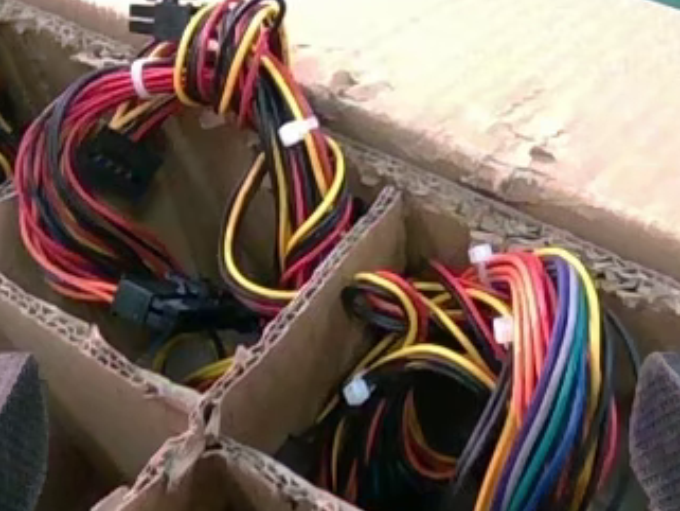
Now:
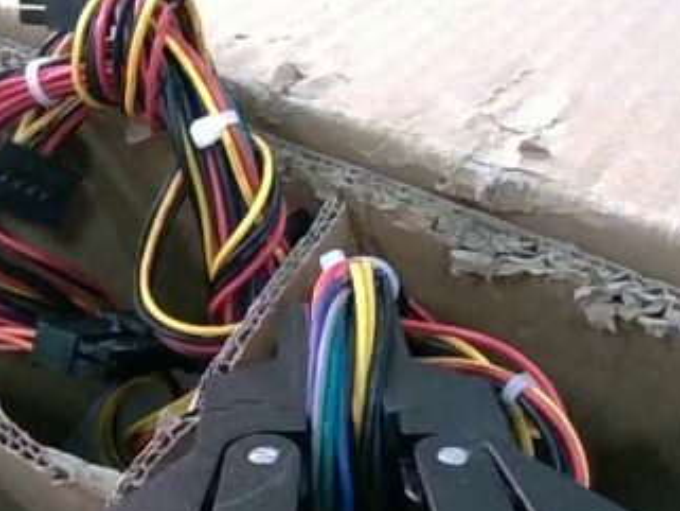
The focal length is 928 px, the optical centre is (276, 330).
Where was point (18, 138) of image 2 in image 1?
[113, 124]
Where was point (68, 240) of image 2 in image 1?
[142, 212]
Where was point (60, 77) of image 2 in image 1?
[161, 77]
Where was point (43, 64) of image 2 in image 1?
[145, 64]
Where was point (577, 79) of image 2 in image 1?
[579, 99]
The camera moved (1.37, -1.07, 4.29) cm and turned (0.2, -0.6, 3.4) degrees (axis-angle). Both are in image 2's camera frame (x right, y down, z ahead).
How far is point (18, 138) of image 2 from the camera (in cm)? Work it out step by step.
In image 1: (113, 124)
Lens distortion: small
Without the rotation = (113, 124) rotated by (-0.2, 0.6, -3.4) degrees = (111, 137)
Parallax in x = 111 - 18 = 93 px
Pixels from centre = 111 - 276 = -165 px
Depth = (focal length * move right - pixels from centre * move ahead) / parallax = (928 * 1.37 - (-165) * 4.29) / 93 = (1271.36 - (-707.85)) / 93 = 1979.21 / 93 = 21.3 cm
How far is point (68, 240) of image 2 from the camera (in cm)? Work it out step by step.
In image 1: (142, 212)
Lens distortion: small
Without the rotation = (142, 212) rotated by (-0.2, 0.6, -3.4) degrees = (145, 223)
Parallax in x = 145 - 68 = 77 px
Pixels from centre = 145 - 276 = -131 px
Depth = (focal length * move right - pixels from centre * move ahead) / parallax = (928 * 1.37 - (-131) * 4.29) / 77 = (1271.36 - (-561.99)) / 77 = 1833.35 / 77 = 23.8 cm
